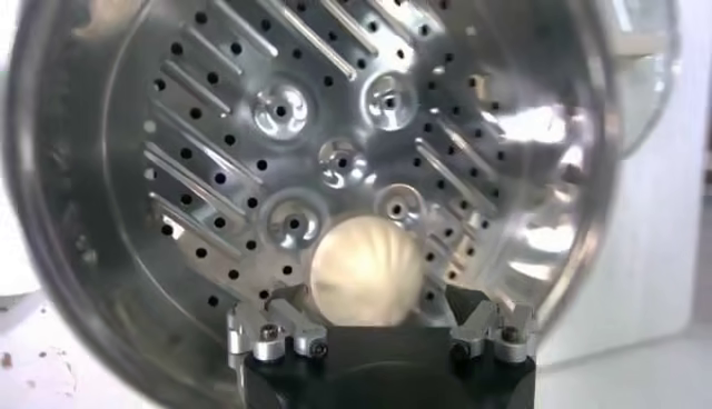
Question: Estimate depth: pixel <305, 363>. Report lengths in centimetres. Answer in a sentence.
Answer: The estimated depth of pixel <305, 363> from the camera is 14 cm.

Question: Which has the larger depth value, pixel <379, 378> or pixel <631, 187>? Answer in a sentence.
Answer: Of pixel <379, 378> and pixel <631, 187>, the one farther from the camera is pixel <631, 187>.

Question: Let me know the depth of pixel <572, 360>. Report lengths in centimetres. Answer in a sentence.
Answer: In camera coordinates, pixel <572, 360> has a depth of 50 cm.

